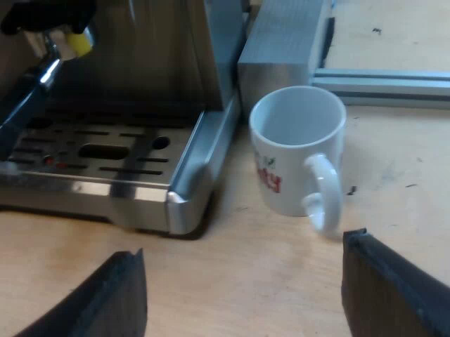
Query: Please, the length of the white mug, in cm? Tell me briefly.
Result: Looks like 12.2 centimeters.
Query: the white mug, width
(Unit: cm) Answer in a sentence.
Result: It measures about 7.6 centimeters.
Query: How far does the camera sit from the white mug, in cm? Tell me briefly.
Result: Maybe 34.6 centimeters.
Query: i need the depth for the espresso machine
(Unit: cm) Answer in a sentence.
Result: It's roughly 41.9 centimeters from the lens.
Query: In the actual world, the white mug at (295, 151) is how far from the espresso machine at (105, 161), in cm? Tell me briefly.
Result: Straight line: 18.9 centimeters.
